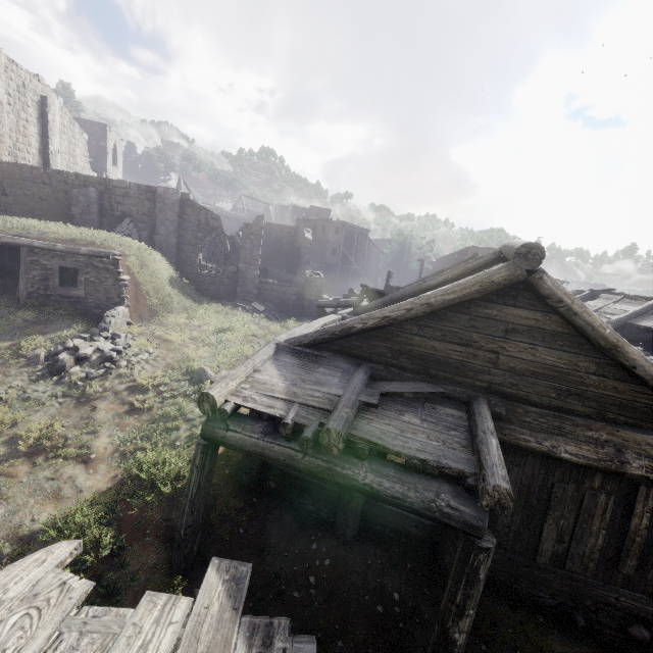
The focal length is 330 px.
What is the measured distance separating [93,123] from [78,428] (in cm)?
4610

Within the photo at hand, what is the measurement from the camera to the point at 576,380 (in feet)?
18.7

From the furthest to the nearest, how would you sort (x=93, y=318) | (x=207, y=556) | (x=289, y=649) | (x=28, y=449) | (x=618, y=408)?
1. (x=93, y=318)
2. (x=28, y=449)
3. (x=207, y=556)
4. (x=618, y=408)
5. (x=289, y=649)

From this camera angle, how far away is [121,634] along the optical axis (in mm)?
2854

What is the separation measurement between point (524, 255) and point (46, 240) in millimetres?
17053

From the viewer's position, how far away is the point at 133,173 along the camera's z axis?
3103 inches

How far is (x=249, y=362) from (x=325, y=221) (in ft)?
131

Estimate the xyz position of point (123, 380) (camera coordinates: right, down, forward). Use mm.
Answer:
(-6552, 1733, 10562)

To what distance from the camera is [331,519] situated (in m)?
7.39

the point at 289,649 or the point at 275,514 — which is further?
the point at 275,514

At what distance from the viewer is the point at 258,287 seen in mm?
23344

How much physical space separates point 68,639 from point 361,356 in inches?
217

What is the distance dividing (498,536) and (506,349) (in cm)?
369

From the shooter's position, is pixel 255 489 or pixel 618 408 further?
pixel 255 489

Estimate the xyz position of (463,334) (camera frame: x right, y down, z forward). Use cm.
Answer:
(259, 14, 615)

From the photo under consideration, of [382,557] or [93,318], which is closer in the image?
[382,557]

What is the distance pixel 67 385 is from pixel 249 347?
260 inches

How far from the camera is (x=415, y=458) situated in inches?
185

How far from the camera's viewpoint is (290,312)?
24.0 meters

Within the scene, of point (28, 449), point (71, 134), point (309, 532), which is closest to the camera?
point (309, 532)

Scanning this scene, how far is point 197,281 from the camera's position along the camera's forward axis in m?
22.5

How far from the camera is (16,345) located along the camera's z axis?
432 inches

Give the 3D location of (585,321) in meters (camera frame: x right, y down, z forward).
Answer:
(4.21, -0.07, 5.32)
